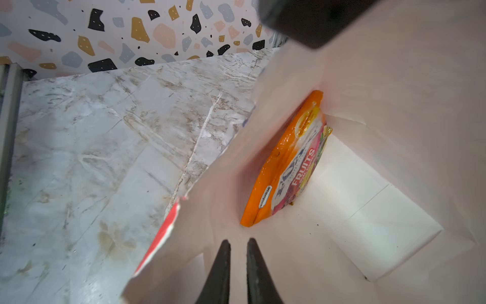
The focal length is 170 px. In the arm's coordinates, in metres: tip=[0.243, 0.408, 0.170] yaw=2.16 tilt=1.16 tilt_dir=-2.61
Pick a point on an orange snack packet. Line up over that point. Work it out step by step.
Orange snack packet: pixel (286, 163)
Where the gripper would land: (221, 276)
Gap right in the picture ≈ 0.040 m
Gap up in the picture ≈ 0.060 m
Picture right, in the arm's axes = (cos(yaw), sin(yaw)) = (cos(2.16), sin(2.16)) = (-0.556, 0.831)
Picture up, in the arm's axes = (-sin(yaw), cos(yaw)) = (-0.831, -0.556)
Move = gap right × picture right + gap up × picture up = 0.040 × (-0.556, 0.831) + 0.060 × (-0.831, -0.556) = (-0.072, 0.000) m
Goal = tip + move = (0.243, 0.408) + (-0.072, 0.000) = (0.171, 0.408) m
Length of the move = √((-0.072)² + 0.000²) = 0.072 m
Lined up to begin with (within 0.02 m)? 0.072 ≥ 0.02, so no
